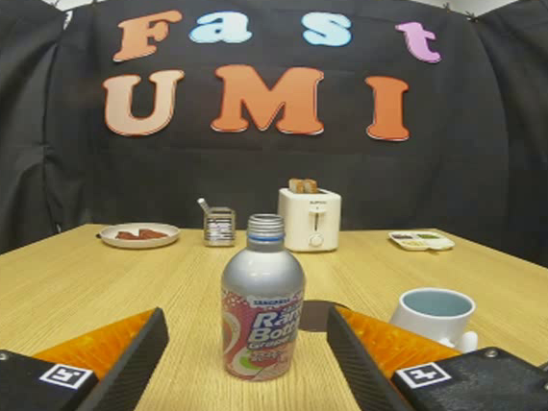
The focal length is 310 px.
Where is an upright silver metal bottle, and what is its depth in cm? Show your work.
Position in the image: (262, 308)
Endpoints: (221, 298), (303, 298)
Apparent span = 303 - 221 = 82 px
Real span: about 6.1 cm
Distance = focal length * real span / apparent span = 310 * 6.1 / 82 = 23.1 cm
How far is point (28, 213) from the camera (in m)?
0.95
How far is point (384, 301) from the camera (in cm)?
39.5
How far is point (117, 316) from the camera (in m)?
0.36
